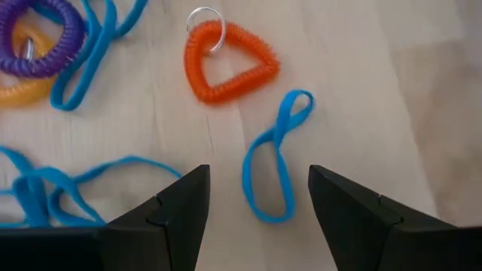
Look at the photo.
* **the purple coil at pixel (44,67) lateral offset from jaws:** left 11.3 cm
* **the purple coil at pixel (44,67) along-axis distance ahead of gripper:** 3.4 cm
